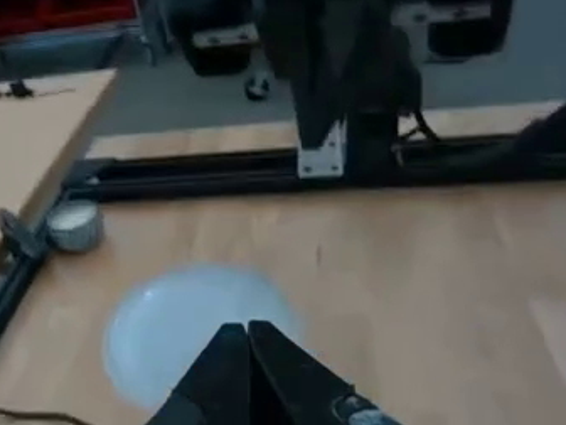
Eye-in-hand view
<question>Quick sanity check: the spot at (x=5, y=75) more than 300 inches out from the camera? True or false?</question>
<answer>false</answer>
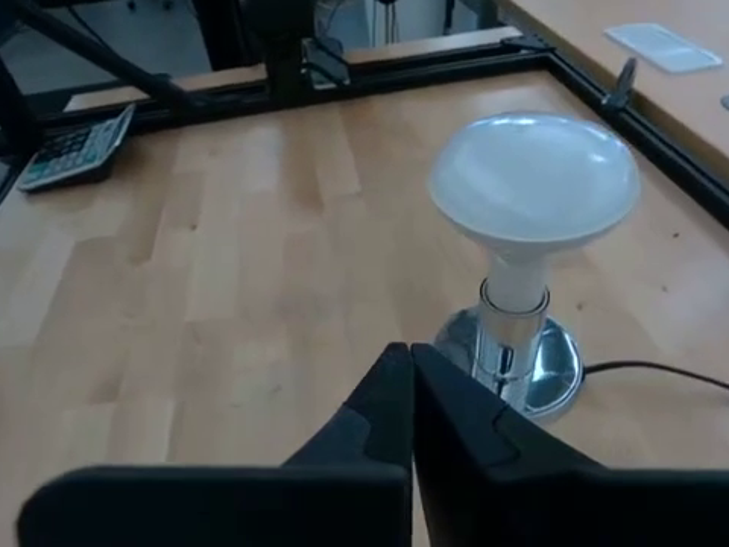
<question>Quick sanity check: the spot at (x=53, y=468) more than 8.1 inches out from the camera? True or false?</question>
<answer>true</answer>
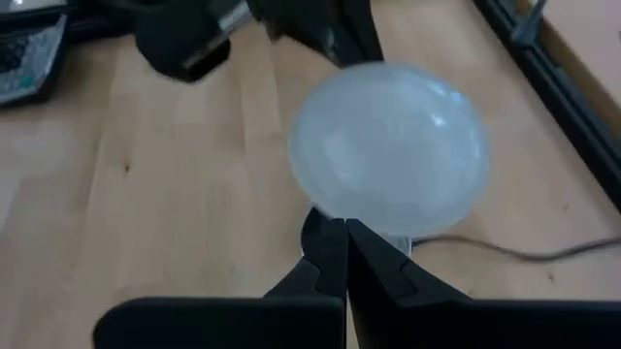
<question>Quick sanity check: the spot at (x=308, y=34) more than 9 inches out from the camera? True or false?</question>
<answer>false</answer>
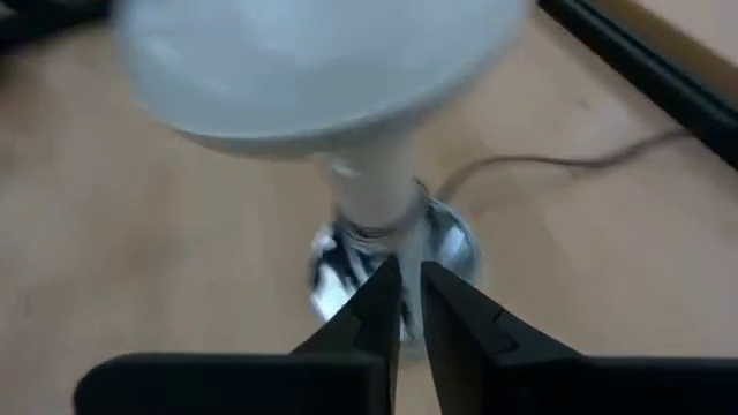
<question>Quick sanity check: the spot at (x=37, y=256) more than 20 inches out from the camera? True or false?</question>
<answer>false</answer>
